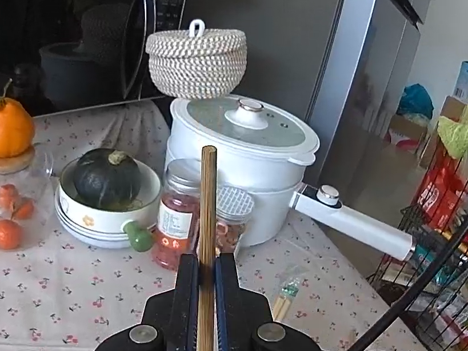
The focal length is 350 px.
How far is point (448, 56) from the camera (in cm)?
235.4
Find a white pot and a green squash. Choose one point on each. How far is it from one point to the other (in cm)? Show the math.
White pot: at (267, 148), depth ≈ 45.7 cm
Green squash: at (105, 177), depth ≈ 46.7 cm
Gap in the image plane ≈ 22.2 cm
Depth gap = 46.7 - 45.7 = 1.0 cm
Straight-line distance = √(gap in the image plane² + depth gap²) = √(22.2² + 1.0²) = 22.2 cm
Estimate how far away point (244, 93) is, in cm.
82.9
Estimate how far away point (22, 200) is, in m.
0.479
